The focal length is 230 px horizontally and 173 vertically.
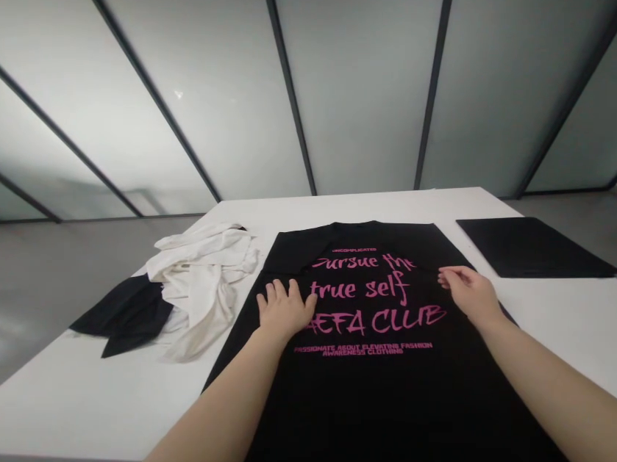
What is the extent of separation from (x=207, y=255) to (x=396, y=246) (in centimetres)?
55.5

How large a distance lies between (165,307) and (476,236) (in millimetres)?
862

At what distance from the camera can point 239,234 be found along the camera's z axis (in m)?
0.803

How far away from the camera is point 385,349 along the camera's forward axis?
391 millimetres

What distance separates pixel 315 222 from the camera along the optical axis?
0.833 metres

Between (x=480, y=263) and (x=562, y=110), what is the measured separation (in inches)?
91.52

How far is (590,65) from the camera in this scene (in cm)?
128.9

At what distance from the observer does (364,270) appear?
22.63 inches

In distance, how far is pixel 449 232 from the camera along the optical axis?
66.8cm

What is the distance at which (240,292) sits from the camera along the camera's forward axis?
0.591 meters

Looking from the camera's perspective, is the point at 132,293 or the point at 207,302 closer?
the point at 207,302

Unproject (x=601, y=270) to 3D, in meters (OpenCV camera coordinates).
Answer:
(0.697, 0.125, 0.452)

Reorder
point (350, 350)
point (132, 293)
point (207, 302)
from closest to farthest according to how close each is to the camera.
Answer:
point (350, 350) → point (207, 302) → point (132, 293)

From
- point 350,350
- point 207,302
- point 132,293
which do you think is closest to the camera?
point 350,350

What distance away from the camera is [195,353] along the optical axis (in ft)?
1.501

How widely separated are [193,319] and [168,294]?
0.135 metres

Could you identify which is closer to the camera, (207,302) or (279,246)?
(207,302)

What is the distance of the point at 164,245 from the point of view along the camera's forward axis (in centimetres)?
77.8

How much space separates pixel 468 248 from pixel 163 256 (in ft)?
2.818

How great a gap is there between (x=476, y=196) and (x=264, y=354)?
3.404 feet

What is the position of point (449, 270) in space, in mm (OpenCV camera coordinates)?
(296, 110, 440)

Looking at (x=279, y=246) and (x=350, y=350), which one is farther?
(x=279, y=246)

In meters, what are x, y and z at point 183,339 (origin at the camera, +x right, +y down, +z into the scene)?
(-0.226, 0.267, 0.460)
